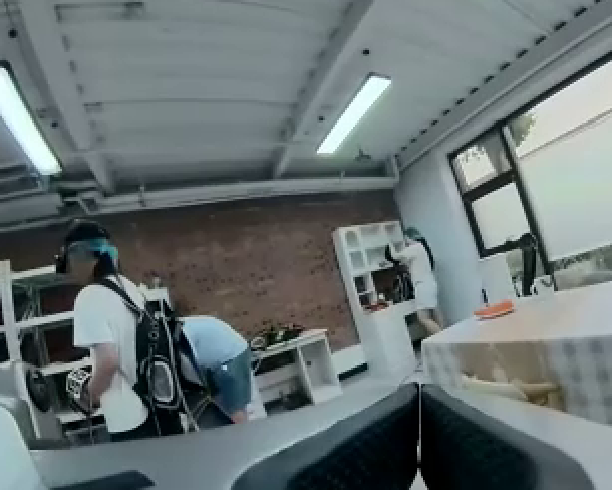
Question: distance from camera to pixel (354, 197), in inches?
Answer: 176.2 inches, roughly.

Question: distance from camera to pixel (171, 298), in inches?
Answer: 139.1 inches, roughly.

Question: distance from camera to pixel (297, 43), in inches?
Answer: 84.2 inches, roughly.

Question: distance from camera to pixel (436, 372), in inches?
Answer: 39.9 inches, roughly.

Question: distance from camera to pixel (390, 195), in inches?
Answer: 183.4 inches, roughly.

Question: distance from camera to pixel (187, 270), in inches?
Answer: 144.1 inches, roughly.

